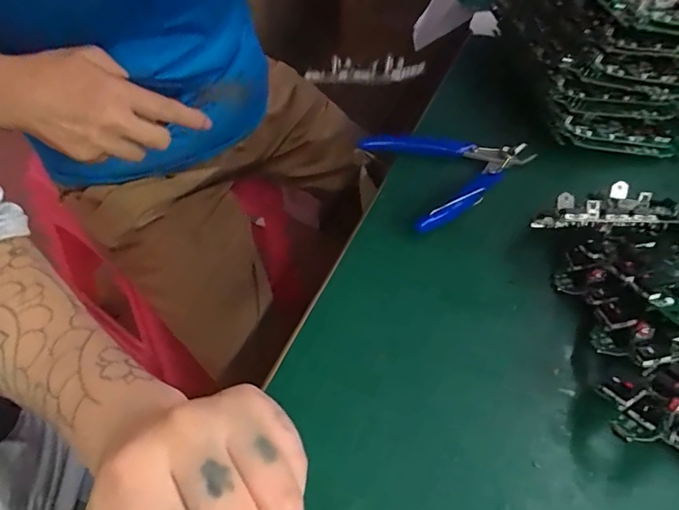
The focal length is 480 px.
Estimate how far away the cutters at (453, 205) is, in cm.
35.6
